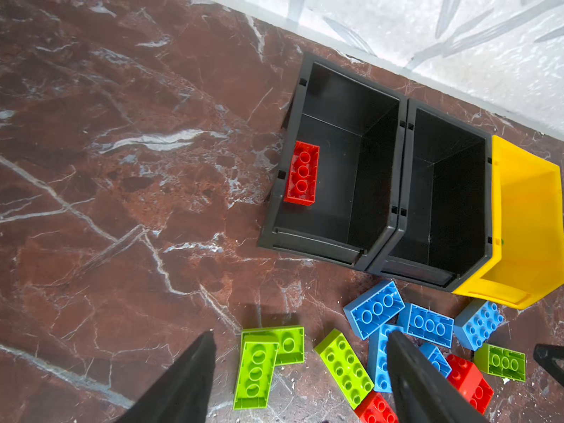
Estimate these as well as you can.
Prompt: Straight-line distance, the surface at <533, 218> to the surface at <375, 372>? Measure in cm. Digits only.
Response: 30

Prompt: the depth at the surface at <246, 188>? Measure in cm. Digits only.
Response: 27

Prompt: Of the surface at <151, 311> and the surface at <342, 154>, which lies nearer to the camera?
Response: surface at <151, 311>

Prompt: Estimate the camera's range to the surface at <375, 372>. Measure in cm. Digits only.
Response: 25

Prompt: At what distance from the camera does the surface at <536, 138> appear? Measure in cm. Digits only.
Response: 40

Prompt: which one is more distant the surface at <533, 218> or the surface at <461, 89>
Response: surface at <461, 89>

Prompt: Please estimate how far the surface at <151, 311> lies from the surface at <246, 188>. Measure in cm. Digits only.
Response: 15

